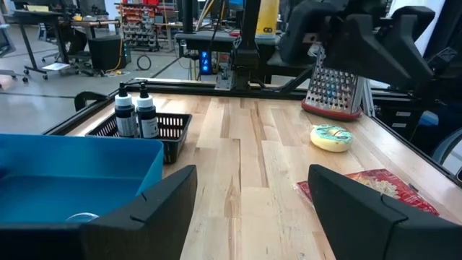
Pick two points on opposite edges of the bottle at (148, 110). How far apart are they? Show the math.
Actual span ≈ 3.0 cm
Edges: (137, 112), (155, 109)
Apparent span = √((155 - 137)² + (112 - 109)²) = 18 px
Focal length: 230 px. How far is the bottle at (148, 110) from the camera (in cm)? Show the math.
Distance = focal length · actual span / apparent span = 230 · 3.0 / 18 = 38.3 cm
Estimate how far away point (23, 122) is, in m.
2.423
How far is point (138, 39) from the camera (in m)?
5.070
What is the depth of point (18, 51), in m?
4.187
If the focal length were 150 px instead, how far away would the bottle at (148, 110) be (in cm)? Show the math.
Distance = focal length · actual span / apparent span = 150 · 3.0 / 18 = 25.0 cm
